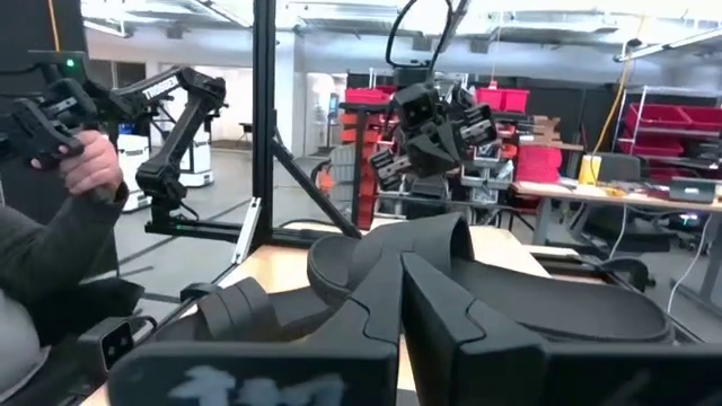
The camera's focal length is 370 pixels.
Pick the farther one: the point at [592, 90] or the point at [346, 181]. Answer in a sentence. Looking at the point at [592, 90] and the point at [346, 181], the one further back is the point at [592, 90].
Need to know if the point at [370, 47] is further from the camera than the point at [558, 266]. yes
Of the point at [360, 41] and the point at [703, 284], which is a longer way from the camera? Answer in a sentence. Between the point at [360, 41] and the point at [703, 284], the object deeper in the scene is the point at [360, 41].
